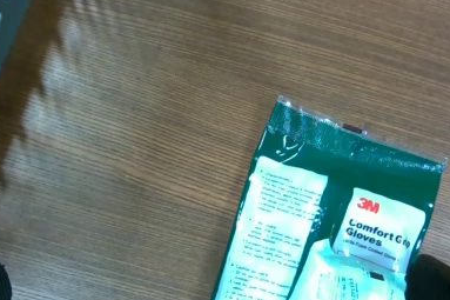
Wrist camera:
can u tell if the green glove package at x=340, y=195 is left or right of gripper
right

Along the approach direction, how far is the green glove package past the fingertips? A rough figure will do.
approx. 6 inches

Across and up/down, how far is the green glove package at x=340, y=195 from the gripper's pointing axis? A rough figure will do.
4 inches right and 3 inches down

